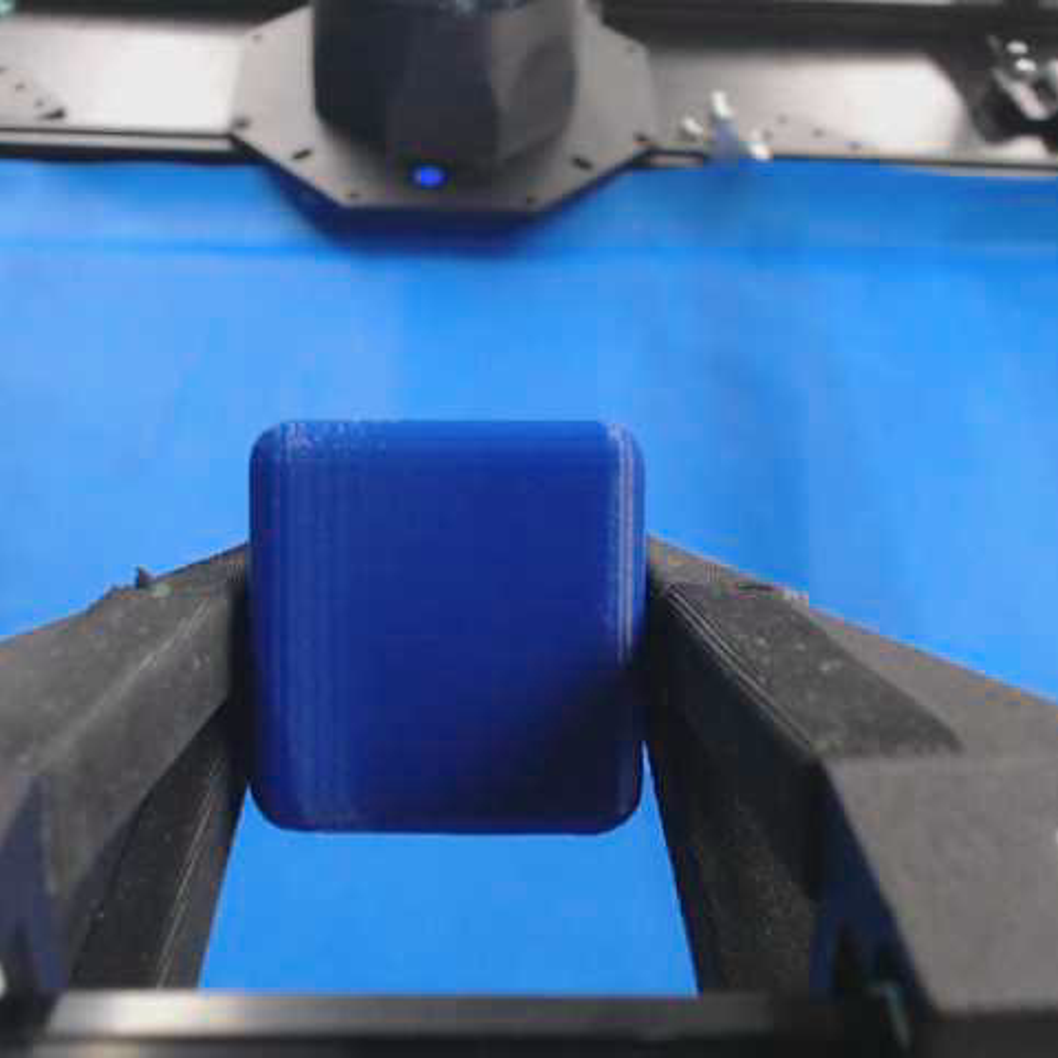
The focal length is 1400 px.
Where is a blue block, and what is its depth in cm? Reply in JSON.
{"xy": [448, 571], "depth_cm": 13.6}
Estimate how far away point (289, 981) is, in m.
0.407
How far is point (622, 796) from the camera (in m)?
0.136
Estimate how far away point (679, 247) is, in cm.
63.3
